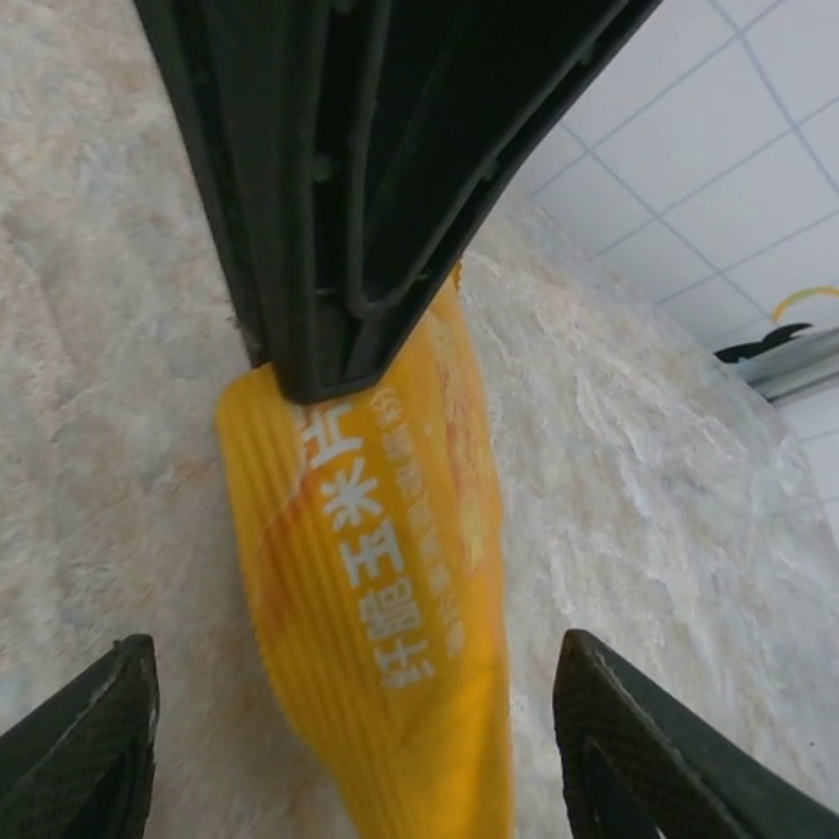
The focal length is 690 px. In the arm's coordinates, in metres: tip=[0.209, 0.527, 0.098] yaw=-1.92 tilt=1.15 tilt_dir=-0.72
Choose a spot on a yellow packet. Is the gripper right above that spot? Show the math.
Yellow packet: at (366, 505)
Going straight down, the gripper lands at: (340, 674)
Gap right in the image ~ -0.006 m (measured parallel to the ground, though from here the point appears right of the landing spot)
Gap up in the image ~ 0.020 m
Image right, in the arm's axes = (cos(yaw), sin(yaw)) = (cos(-1.92), sin(-1.92)) = (-0.342, -0.940)
Image up, in the arm's axes = (-sin(yaw), cos(yaw)) = (0.940, -0.342)
Move = gap right * image right + gap up * image up = -0.006 * (-0.342, -0.940) + 0.020 * (0.940, -0.342) = (0.021, -0.001) m
Goal = tip + move = (0.209, 0.527) + (0.021, -0.001) = (0.230, 0.526) m
Distance to move = sqrt(0.021**2 + (-0.001)**2) = 0.021 m
Lined up (within 0.02 m)? 0.021 >= 0.02, so no
